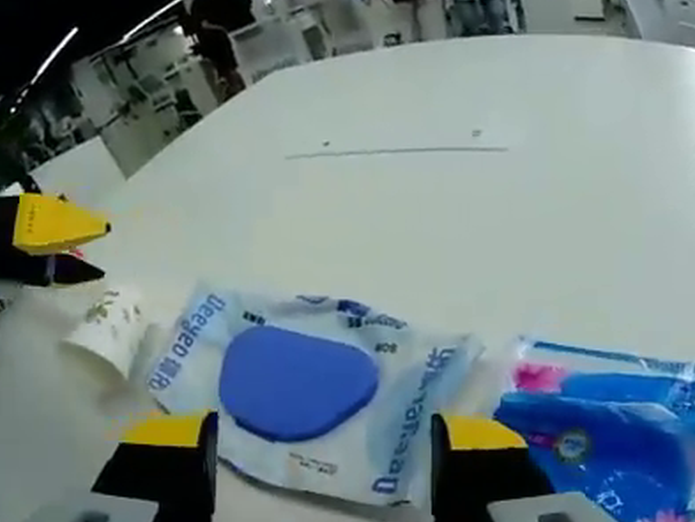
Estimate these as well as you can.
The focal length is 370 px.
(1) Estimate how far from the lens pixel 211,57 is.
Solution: Approximately 2.98 m.
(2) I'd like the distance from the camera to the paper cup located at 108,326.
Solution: Approximately 0.25 m.
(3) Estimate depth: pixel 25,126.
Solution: Approximately 3.78 m.
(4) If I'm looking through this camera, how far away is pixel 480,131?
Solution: Approximately 0.40 m.
